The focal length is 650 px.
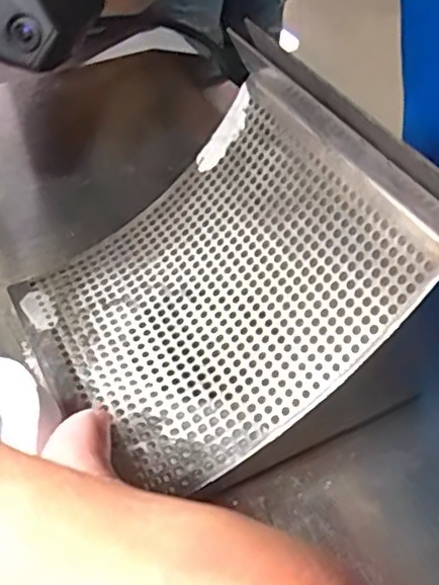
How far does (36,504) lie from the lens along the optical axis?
0.230 ft

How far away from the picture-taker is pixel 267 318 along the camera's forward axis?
0.18m

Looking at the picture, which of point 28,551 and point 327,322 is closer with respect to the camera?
point 28,551

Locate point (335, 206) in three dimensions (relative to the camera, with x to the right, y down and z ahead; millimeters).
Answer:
(32, -23, 178)

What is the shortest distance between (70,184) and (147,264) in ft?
0.25

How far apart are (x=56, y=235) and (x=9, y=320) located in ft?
0.14

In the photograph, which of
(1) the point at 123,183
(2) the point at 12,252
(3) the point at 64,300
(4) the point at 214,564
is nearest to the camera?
(4) the point at 214,564

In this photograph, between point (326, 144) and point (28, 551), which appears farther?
point (326, 144)

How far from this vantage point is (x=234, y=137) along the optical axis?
21.1 cm

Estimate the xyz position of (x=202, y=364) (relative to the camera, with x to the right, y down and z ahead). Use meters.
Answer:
(-0.005, 0.021, 0.185)

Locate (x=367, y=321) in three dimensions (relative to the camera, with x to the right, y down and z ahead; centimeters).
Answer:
(3.8, 0.7, 16.4)

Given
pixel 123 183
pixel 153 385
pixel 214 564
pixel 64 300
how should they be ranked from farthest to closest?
pixel 123 183 → pixel 64 300 → pixel 153 385 → pixel 214 564

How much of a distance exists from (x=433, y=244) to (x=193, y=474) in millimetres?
83

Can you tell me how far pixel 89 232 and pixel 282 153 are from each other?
87 millimetres

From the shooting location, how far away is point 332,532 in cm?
16.3

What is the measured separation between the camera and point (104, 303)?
0.21 meters

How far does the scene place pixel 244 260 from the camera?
0.19 m

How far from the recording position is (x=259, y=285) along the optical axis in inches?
7.39

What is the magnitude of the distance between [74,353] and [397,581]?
109mm

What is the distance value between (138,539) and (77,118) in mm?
270

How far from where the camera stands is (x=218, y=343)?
186 mm

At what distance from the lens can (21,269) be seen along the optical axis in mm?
233

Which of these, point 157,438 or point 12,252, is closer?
point 157,438
